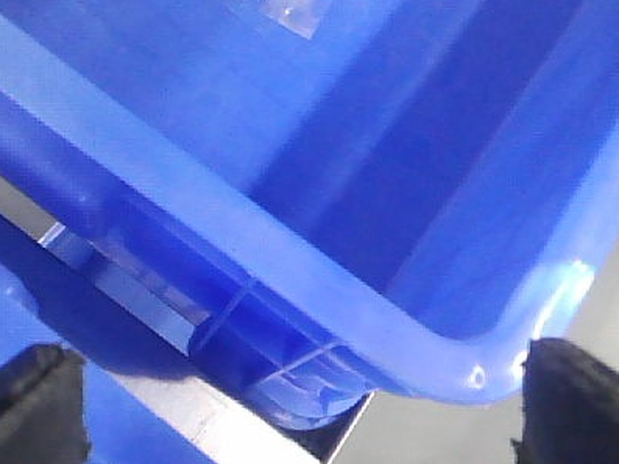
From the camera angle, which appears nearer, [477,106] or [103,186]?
[103,186]

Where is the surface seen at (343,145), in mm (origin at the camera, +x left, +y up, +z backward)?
(-18, 45, -395)

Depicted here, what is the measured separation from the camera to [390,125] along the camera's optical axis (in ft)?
1.331

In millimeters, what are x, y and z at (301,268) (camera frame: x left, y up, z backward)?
(2, -9, -184)

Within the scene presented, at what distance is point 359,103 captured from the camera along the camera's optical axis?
1.329ft

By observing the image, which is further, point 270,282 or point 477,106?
point 477,106

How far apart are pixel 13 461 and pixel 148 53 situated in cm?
30.6

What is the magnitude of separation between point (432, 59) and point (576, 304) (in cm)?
25.6

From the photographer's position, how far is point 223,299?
0.809ft

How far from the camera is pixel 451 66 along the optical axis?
0.427m

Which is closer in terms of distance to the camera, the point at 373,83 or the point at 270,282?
the point at 270,282

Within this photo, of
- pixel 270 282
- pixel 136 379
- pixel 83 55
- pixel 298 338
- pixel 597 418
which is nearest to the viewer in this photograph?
pixel 597 418

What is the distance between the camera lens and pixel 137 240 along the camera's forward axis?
0.229 metres

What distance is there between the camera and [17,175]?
21.3 centimetres

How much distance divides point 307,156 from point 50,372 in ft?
0.969

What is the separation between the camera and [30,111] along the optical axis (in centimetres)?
18.4

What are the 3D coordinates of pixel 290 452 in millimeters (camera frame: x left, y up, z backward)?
(8, -90, -314)

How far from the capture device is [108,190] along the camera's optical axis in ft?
0.655

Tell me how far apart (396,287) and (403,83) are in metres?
0.121

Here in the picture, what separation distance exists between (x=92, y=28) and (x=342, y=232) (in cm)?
15.6

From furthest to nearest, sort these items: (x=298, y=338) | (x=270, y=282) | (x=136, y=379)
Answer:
(x=136, y=379) → (x=298, y=338) → (x=270, y=282)

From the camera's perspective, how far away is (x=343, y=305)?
7.19 inches

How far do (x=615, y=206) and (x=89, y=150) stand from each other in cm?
13.9
